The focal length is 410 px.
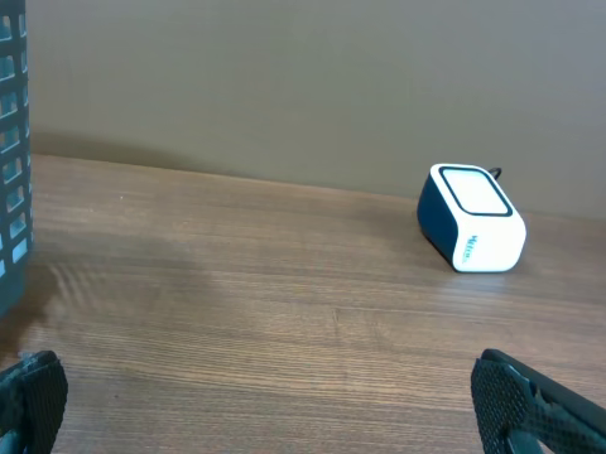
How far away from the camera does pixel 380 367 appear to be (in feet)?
1.098

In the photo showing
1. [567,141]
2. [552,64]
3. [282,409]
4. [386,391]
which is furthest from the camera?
[567,141]

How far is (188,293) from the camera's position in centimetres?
37.0

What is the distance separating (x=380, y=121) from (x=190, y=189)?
287mm

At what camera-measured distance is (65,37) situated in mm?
514

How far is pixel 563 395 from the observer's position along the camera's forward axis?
74mm

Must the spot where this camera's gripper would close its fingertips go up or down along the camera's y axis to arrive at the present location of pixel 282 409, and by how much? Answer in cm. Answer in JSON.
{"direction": "down", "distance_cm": 9.3}

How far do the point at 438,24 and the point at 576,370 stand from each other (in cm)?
42.3

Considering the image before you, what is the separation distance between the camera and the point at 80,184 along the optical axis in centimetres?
51.3

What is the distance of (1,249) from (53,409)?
0.252m

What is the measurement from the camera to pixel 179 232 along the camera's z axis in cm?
45.5

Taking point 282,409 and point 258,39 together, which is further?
point 258,39

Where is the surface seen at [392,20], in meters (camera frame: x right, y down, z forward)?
(0.112, -0.263, 0.531)

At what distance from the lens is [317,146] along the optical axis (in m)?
0.610

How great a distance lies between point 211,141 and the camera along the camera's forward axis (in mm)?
598

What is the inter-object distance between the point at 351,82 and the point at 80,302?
433 mm

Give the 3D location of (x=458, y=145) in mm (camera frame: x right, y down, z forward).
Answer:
(228, -120, 622)

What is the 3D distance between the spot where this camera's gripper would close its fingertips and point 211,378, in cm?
22.1

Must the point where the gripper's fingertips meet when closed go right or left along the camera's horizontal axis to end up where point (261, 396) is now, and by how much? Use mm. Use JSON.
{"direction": "left", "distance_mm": 21}

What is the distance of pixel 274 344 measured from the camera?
0.335 metres

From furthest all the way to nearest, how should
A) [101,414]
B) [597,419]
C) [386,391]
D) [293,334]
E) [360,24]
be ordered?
1. [360,24]
2. [293,334]
3. [386,391]
4. [101,414]
5. [597,419]

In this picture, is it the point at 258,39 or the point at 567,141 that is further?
the point at 567,141

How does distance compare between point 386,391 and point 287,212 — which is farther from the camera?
point 287,212

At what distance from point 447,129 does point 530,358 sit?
348 mm

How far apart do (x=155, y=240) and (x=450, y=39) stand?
1.475 ft

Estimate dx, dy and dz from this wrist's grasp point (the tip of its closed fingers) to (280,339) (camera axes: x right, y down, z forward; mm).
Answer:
(-11, 60, 246)

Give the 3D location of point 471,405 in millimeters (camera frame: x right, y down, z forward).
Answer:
(126, 135, 317)
